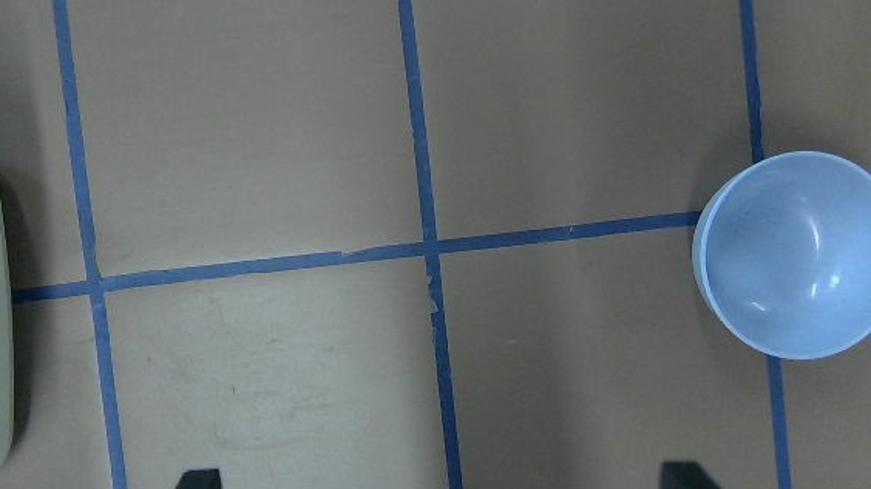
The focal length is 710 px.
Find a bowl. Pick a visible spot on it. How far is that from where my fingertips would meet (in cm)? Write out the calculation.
Where the fingertips would meet: pixel (436, 480), depth ≈ 16.0 cm
Bowl: pixel (783, 236), depth ≈ 51.7 cm
Ahead = object depth - fingertip depth = 51.7 - 16.0 = 35.7 cm
Right of the fingertips ≈ 27.8 cm
Down from the fingertips ≈ -4.7 cm
Distance = √(ahead² + right² + down²) = √(35.7² + 27.8² + (-4.7)²) = 45.5 cm
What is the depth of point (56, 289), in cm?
51.5
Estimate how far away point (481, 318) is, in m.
0.519
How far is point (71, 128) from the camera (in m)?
0.510
